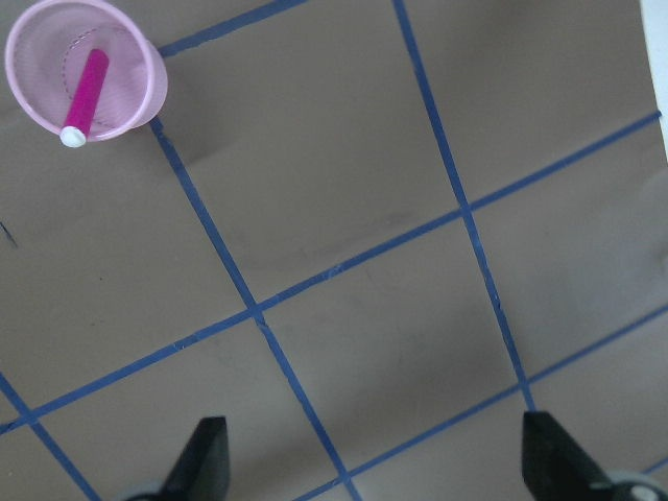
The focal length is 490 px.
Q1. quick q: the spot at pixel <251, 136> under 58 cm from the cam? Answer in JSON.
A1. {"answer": true}

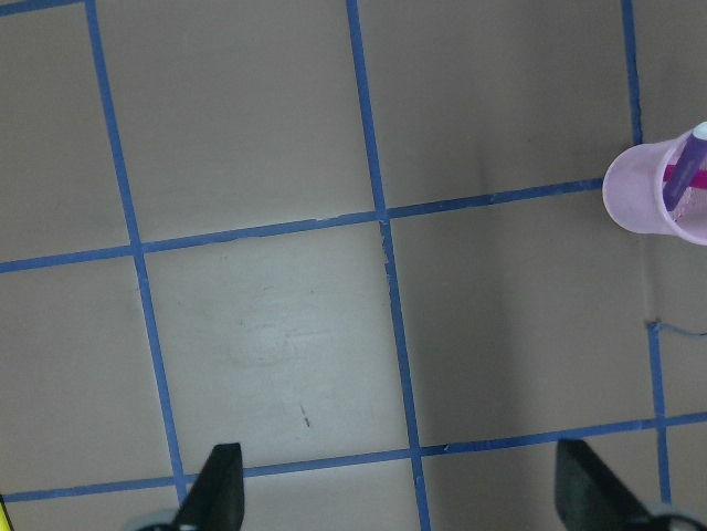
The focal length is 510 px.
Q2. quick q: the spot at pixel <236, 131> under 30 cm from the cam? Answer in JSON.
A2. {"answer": false}

